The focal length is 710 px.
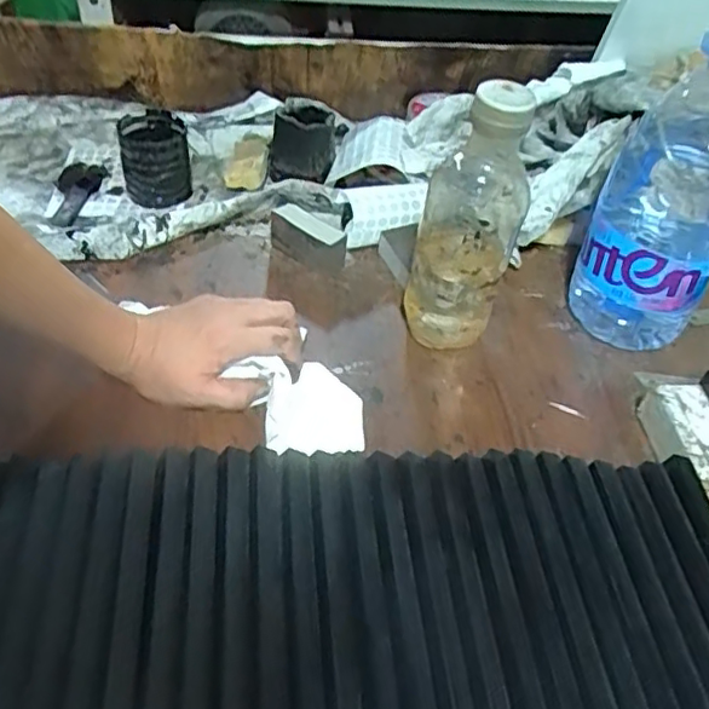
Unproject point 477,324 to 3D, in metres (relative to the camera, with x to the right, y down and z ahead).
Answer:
(0.097, -0.023, 0.560)

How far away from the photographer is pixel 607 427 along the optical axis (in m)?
0.543

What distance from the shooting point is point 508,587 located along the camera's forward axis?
408 millimetres

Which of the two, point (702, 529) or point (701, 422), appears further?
point (701, 422)

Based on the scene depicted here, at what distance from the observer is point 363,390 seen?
54.9 centimetres

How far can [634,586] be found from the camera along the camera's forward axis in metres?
0.409

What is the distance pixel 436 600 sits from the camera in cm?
40.5

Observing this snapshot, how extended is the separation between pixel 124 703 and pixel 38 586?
0.269 ft

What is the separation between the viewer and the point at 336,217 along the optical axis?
2.236 feet

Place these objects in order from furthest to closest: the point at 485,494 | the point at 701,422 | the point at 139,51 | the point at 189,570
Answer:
1. the point at 139,51
2. the point at 701,422
3. the point at 485,494
4. the point at 189,570

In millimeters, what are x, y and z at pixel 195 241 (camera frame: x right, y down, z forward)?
(-144, -103, 644)

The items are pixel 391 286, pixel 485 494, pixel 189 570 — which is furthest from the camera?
pixel 391 286

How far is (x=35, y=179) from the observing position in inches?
27.92

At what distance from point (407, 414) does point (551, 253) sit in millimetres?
240

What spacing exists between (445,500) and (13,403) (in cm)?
31.7

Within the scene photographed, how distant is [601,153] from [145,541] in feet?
1.499

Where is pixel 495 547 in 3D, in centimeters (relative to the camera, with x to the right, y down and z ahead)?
(8.4, 11.5, 42.2)

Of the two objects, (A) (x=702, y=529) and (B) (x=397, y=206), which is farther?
(B) (x=397, y=206)

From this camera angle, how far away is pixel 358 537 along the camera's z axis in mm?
425

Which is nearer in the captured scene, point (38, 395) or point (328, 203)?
point (38, 395)

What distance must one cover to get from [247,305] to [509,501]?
0.235 m

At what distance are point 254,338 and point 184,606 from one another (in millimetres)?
192

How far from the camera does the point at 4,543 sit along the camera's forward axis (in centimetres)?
40.1
